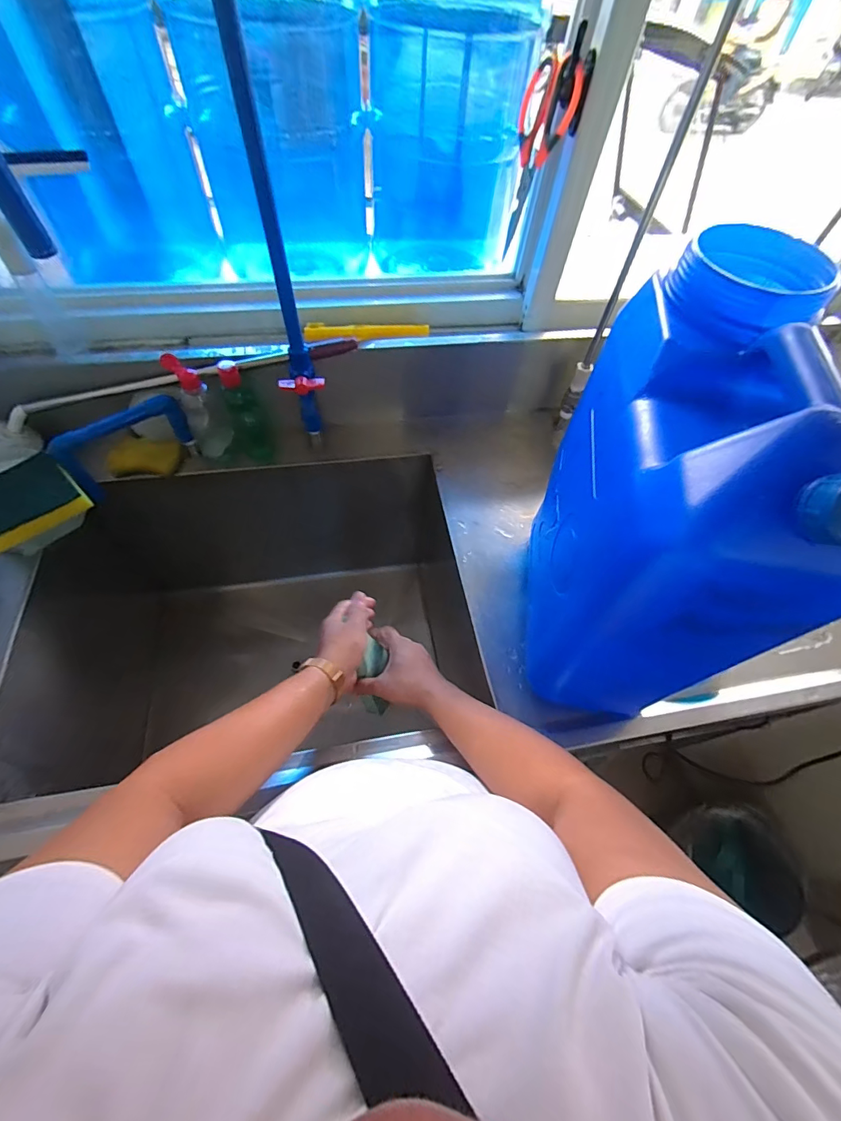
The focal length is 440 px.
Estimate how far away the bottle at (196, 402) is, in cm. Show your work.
Edge pixels: (169, 353), (215, 461)
True size ≈ 18.2 cm
Size in pixels = √((215 − 169)² + (461 − 353)²) = 117 px
Depth = focal length × true size ÷ size in pixels = 440 × 18.2 ÷ 117 = 68.4 cm
